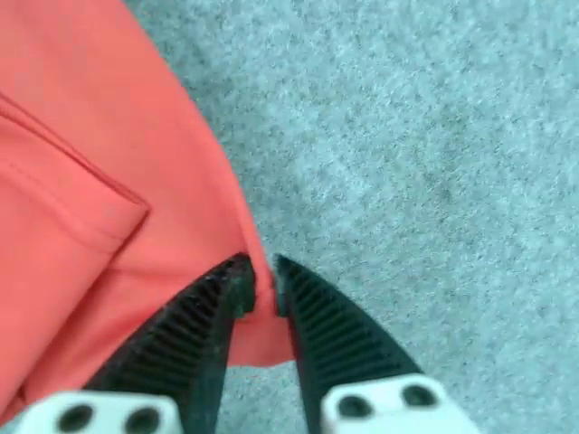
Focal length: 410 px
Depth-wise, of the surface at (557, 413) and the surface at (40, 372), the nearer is the surface at (40, 372).
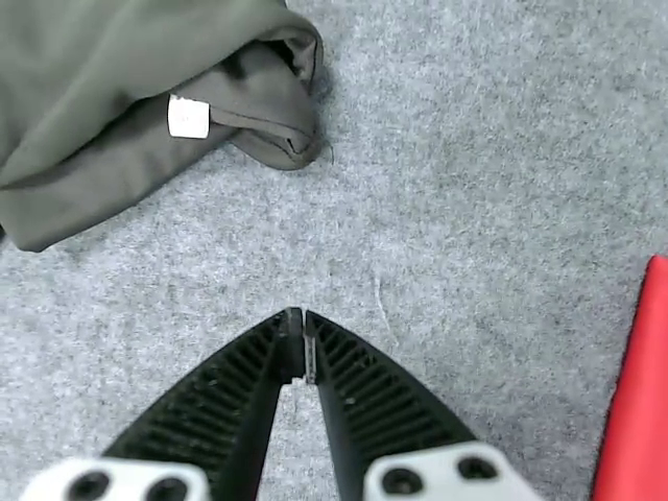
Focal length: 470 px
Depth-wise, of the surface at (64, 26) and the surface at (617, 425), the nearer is the surface at (64, 26).
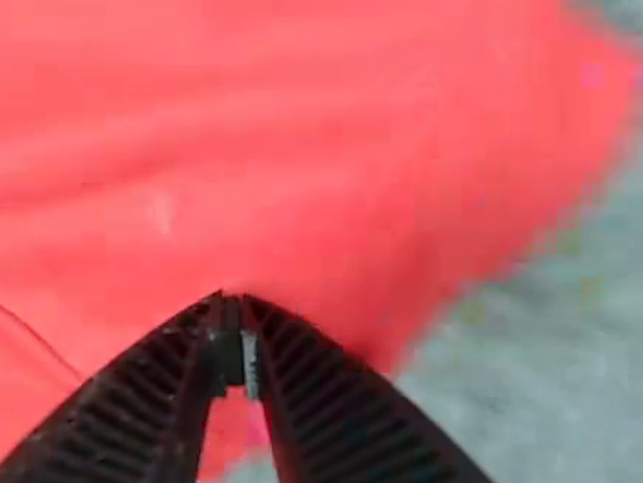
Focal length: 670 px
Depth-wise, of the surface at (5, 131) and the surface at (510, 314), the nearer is the surface at (5, 131).
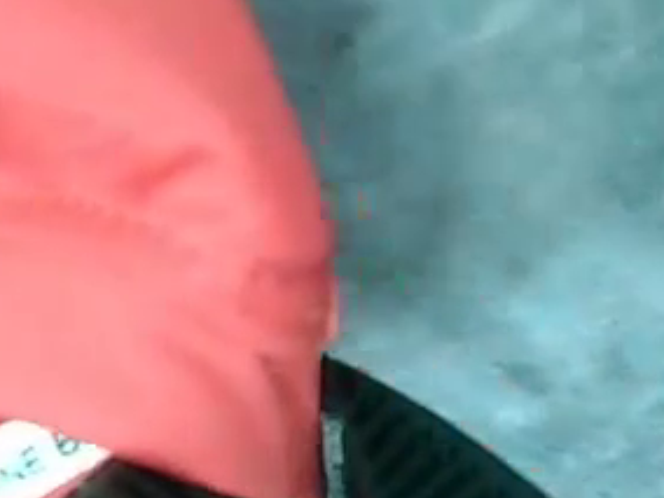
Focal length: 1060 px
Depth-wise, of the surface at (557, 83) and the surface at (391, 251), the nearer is the surface at (557, 83).
